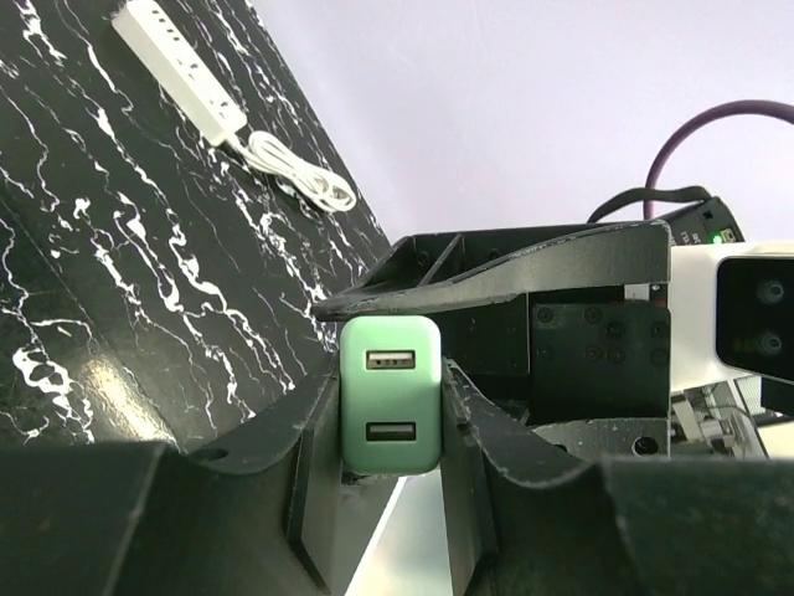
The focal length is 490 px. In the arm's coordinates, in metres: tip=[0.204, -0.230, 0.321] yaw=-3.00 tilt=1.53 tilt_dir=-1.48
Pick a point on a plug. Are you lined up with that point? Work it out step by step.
Plug: at (391, 395)
Going straight down, the gripper lands at: (1, 513)
Offset right in the image ≈ -0.013 m (measured parallel to the ground, though from here the point appears right of the landing spot)
Offset up in the image ≈ -0.018 m (measured parallel to the ground, though from here the point appears above the landing spot)
Image right, in the arm's axes = (cos(yaw), sin(yaw)) = (cos(-3.00), sin(-3.00)) = (-0.990, -0.141)
Image up, in the arm's axes = (-sin(yaw), cos(yaw)) = (0.141, -0.990)
Move = offset right × image right + offset up × image up = -0.013 × (-0.990, -0.141) + (-0.018) × (0.141, -0.990) = (0.010, 0.020) m
Goal = tip + move = (0.204, -0.230) + (0.010, 0.020) = (0.214, -0.210) m
Length of the move = √(0.010² + 0.020²) = 0.022 m
Lined up (within 0.02 m)? 0.022 ≥ 0.02, so no
